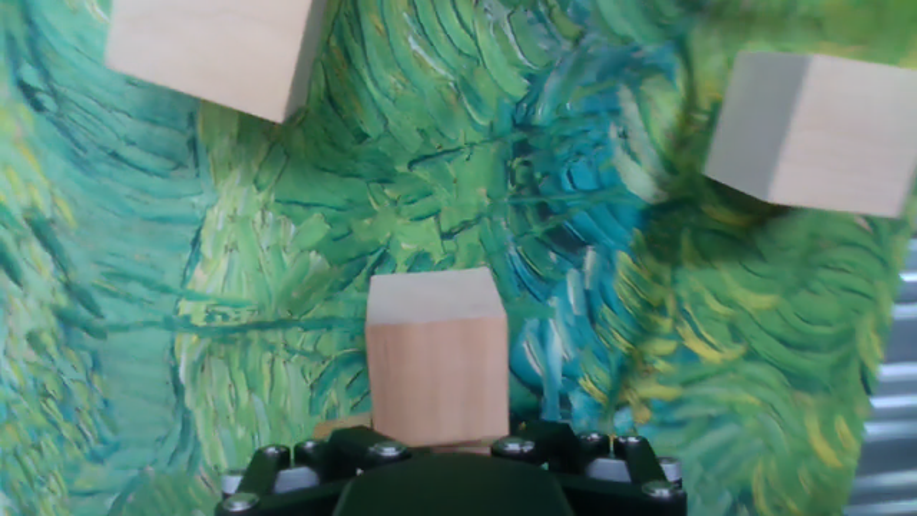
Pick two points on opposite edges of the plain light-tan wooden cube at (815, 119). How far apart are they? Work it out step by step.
True span ≈ 5.9 cm
Opposite edges: (806, 207), (823, 56)
Span in the image = √((823 - 806)² + (207 - 56)²) = 152 px
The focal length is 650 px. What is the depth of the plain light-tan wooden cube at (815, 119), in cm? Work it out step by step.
Distance = focal length × true span / span in the image = 650 × 5.9 / 152 = 25.2 cm
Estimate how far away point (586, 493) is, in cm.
13.4
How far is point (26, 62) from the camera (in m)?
0.264
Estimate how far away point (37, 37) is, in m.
0.262
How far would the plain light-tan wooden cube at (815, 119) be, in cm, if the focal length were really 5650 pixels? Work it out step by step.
Distance = focal length × true span / span in the image = 5650 × 5.9 / 152 = 219.3 cm
